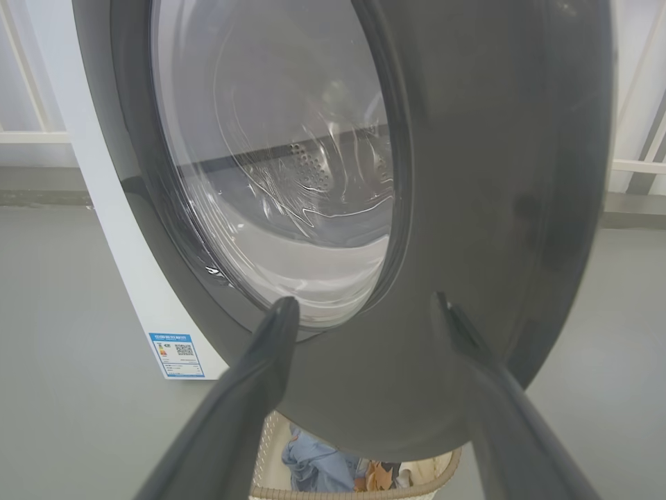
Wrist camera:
straight-line distance the surface at (x=5, y=419) to the surface at (x=42, y=26) - 60.7cm
straight-line distance the surface at (x=38, y=382) to the surface at (x=629, y=264) - 150.1cm
straight-line distance the surface at (x=649, y=198) to the surface at (x=39, y=299) - 209.7cm
distance camera to the surface at (x=629, y=264) - 95.8cm
the surface at (x=35, y=232) range from camera - 114.8cm
